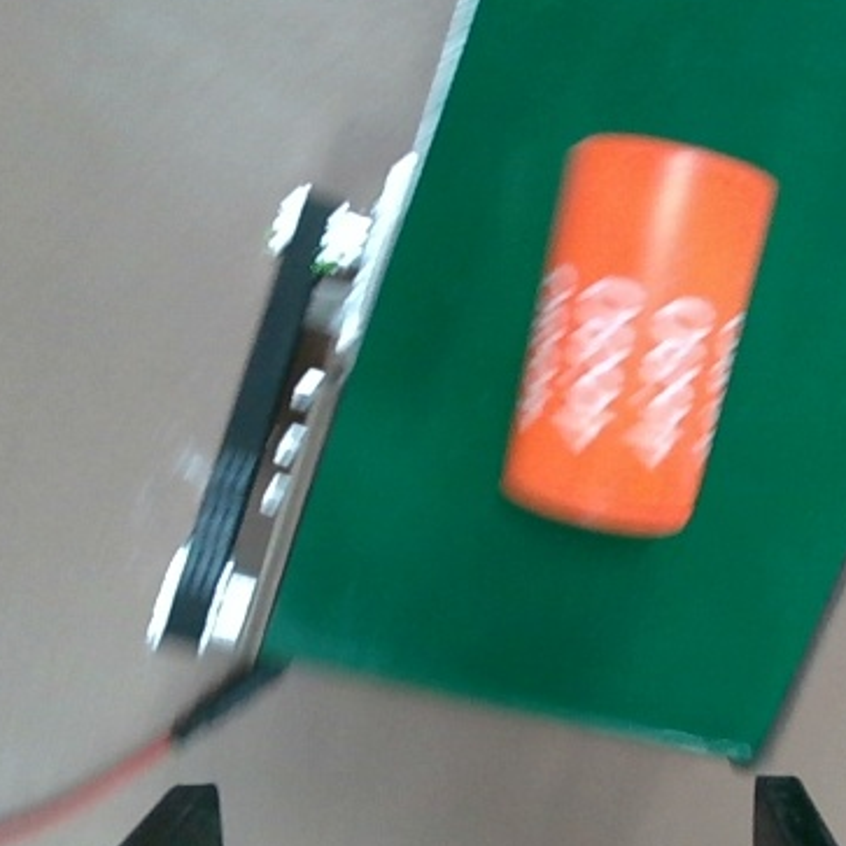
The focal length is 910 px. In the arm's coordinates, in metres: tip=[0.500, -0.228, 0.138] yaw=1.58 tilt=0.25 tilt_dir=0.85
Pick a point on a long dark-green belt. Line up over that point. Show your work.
Long dark-green belt: pixel (823, 241)
Spot straight below the gripper: (454, 617)
Error right in the image ≈ 0.099 m
Error up in the image ≈ 0.097 m
Image right, in the arm's axes = (cos(yaw), sin(yaw)) = (cos(1.58), sin(1.58)) = (-0.009, 1.000)
Image up, in the arm's axes = (-sin(yaw), cos(yaw)) = (-1.000, -0.009)
Move = error right * image right + error up * image up = 0.099 * (-0.009, 1.000) + 0.097 * (-1.000, -0.009) = (-0.098, 0.098) m
Target = tip + move = (0.500, -0.228) + (-0.098, 0.098) = (0.402, -0.130) m
Length of the move = sqrt((-0.098)^2 + 0.098^2) = 0.139 m
Lined up before the move (within 0.02 m)? 0.139 >= 0.02, so no
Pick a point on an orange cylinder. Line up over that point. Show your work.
Orange cylinder: pixel (637, 336)
Spot straight below the gripper: (454, 617)
Error right in the image ≈ 0.044 m
Error up in the image ≈ 0.077 m
Image right, in the arm's axes = (cos(yaw), sin(yaw)) = (cos(1.58), sin(1.58)) = (-0.009, 1.000)
Image up, in the arm's axes = (-sin(yaw), cos(yaw)) = (-1.000, -0.009)
Move = error right * image right + error up * image up = 0.044 * (-0.009, 1.000) + 0.077 * (-1.000, -0.009) = (-0.077, 0.043) m
Target = tip + move = (0.500, -0.228) + (-0.077, 0.043) = (0.423, -0.185) m
Length of the move = sqrt((-0.077)^2 + 0.043^2) = 0.088 m
Lined up before the move (within 0.02 m)? 0.088 >= 0.02, so no
